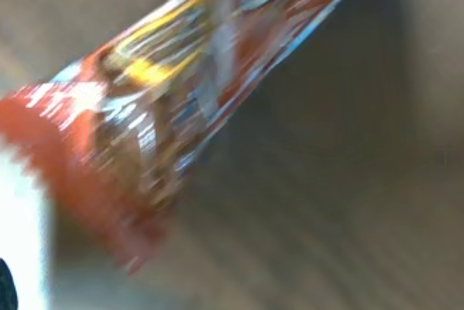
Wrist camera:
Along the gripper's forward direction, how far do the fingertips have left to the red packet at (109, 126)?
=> 2.8 cm
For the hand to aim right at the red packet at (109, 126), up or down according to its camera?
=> up
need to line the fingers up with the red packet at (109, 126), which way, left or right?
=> left
